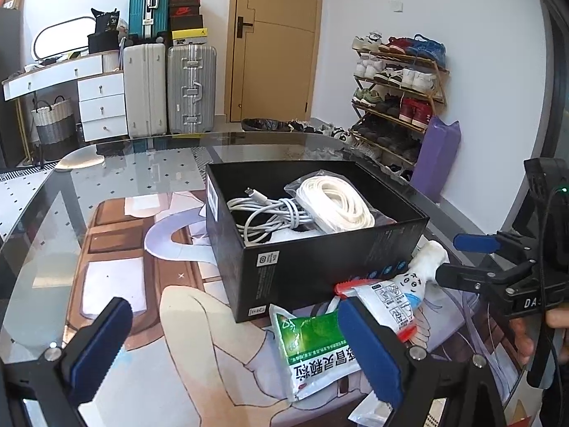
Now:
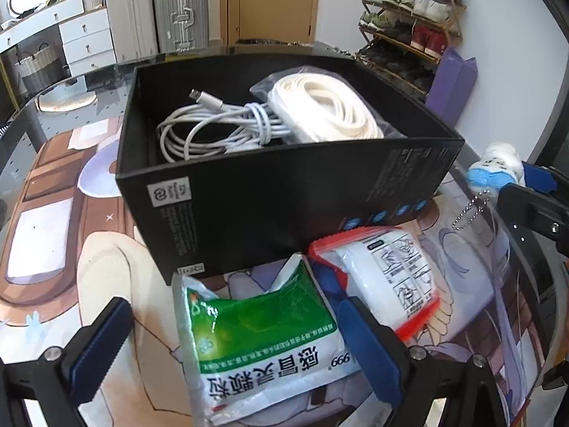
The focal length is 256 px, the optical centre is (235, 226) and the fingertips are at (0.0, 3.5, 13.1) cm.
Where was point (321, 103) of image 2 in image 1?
[332, 199]
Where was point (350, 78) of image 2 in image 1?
[351, 177]
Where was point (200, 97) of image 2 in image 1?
[253, 193]
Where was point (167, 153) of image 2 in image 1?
[238, 234]
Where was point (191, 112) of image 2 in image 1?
[244, 203]
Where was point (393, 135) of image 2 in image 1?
[380, 219]
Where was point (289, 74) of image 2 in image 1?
[311, 177]
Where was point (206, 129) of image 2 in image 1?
[258, 217]
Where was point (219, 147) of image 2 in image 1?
[260, 229]
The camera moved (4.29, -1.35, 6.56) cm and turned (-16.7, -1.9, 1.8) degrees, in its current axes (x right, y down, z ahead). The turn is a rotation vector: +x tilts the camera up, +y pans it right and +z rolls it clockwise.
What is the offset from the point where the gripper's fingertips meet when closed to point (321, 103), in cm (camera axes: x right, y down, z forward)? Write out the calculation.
Same point in image 1: (332, 199)
Lens distortion: too large to triangulate
Depth ≈ 14.6 cm
Right of the camera ≈ 5.6 cm
Down from the camera ≈ -8.0 cm
Offset = (right, down, depth) - fingertips = (5.6, -8.0, 14.6) - (0.0, 3.5, 13.1) = (5.6, -11.5, 1.5) cm
Would the fingertips close on that exact spot? no
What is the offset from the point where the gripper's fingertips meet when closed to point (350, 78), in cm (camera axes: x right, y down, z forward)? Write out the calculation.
Same point in image 1: (351, 177)
Lens distortion: too large to triangulate
Depth ≈ 17.0 cm
Right of the camera ≈ 9.5 cm
Down from the camera ≈ -12.2 cm
Offset = (right, down, depth) - fingertips = (9.5, -12.2, 17.0) - (0.0, 3.5, 13.1) = (9.5, -15.7, 3.9) cm
Would the fingertips close on that exact spot? no
